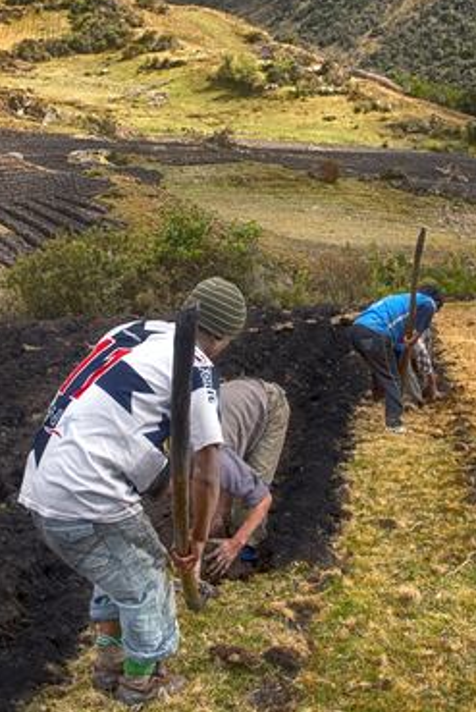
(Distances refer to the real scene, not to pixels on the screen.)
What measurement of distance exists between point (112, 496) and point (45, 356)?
30.7ft

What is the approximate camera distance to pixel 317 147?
179 feet

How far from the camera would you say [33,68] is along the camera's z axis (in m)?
70.9

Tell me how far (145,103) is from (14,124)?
10894 mm

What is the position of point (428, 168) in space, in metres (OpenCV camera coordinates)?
(9.20, -9.01, 48.39)

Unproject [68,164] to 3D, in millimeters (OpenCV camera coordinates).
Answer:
(-7089, -7986, 42303)

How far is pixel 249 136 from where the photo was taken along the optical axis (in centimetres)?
5635

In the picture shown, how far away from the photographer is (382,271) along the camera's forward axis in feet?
79.5

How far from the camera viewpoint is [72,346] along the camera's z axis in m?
14.0

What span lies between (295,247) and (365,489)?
66.9 ft

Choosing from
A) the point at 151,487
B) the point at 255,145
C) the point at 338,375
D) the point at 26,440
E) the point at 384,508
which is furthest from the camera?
the point at 255,145

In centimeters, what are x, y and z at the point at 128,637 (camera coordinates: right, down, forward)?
(-52, 133, 486)

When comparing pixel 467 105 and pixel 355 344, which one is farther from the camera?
pixel 467 105

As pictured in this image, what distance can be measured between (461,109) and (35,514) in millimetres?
67889

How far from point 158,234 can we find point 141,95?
4606 cm

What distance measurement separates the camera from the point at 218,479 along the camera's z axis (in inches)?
169

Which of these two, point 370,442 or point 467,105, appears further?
point 467,105

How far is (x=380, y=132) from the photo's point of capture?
59.2 m

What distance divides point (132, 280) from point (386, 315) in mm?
9339

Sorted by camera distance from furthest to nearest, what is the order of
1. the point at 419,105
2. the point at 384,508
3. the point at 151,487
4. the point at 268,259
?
the point at 419,105 → the point at 268,259 → the point at 384,508 → the point at 151,487

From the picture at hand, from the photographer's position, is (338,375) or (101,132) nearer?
(338,375)

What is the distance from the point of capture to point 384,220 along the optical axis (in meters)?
36.7

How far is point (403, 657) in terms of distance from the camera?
560 cm
